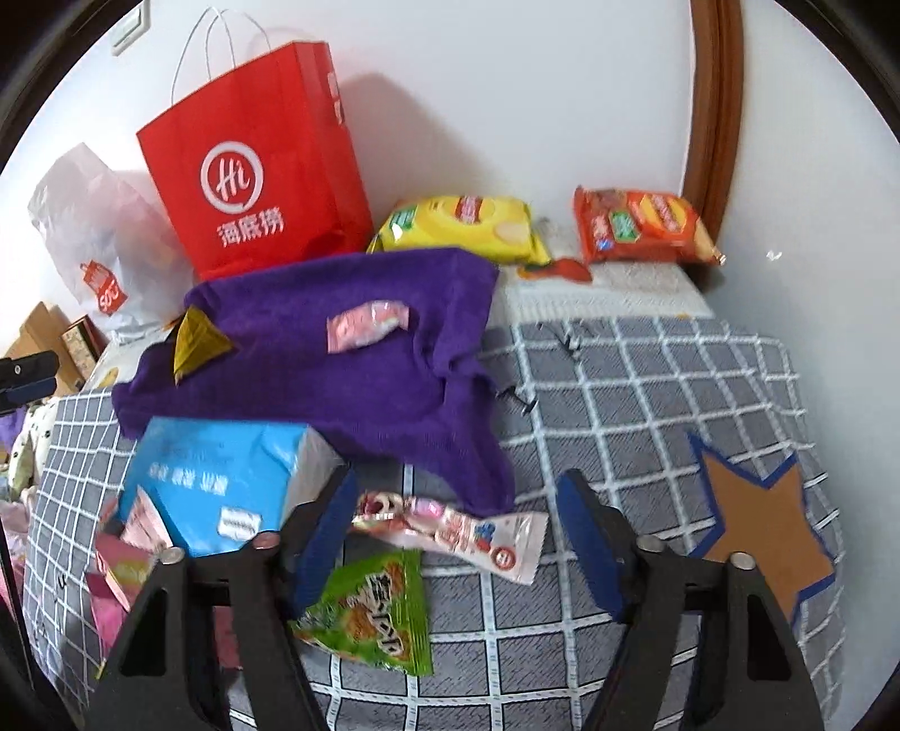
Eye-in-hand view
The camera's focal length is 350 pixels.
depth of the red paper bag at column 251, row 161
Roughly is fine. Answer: 25 cm
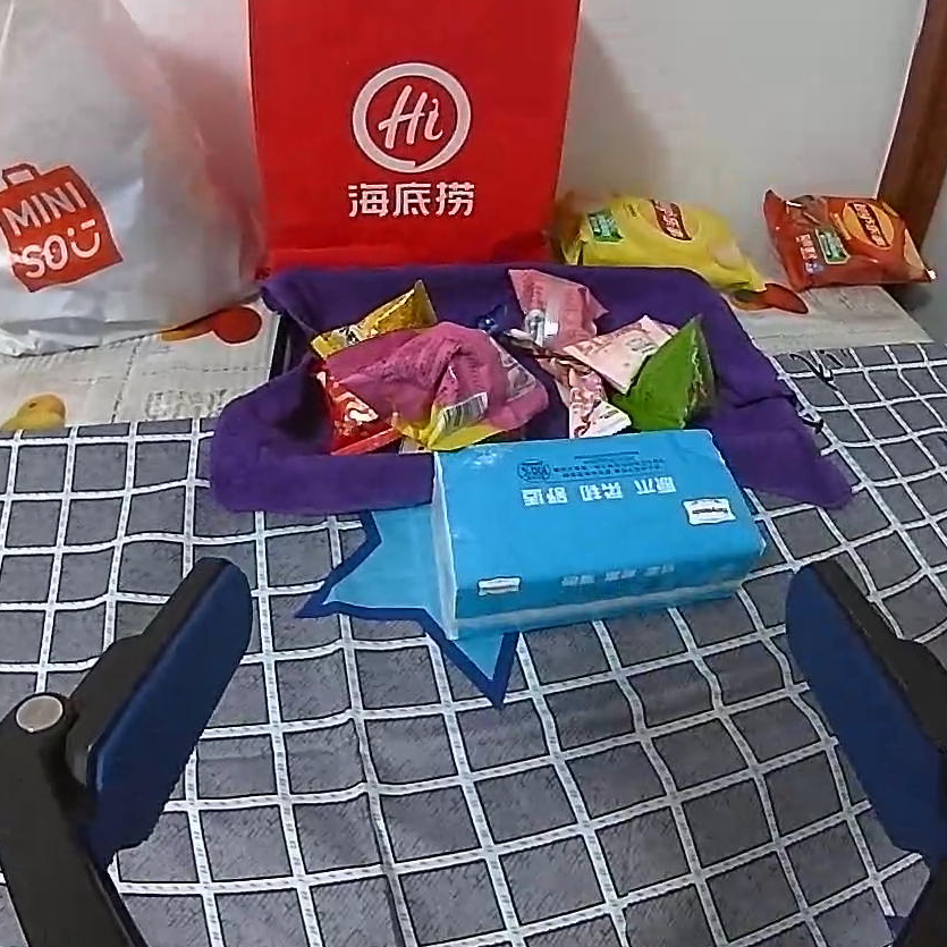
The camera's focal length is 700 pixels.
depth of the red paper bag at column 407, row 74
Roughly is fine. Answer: 45 cm
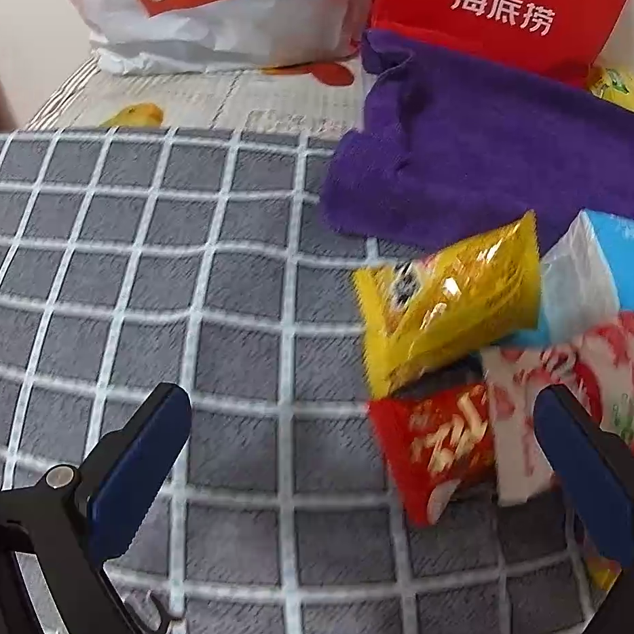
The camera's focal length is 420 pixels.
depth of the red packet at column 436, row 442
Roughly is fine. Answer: 15 cm
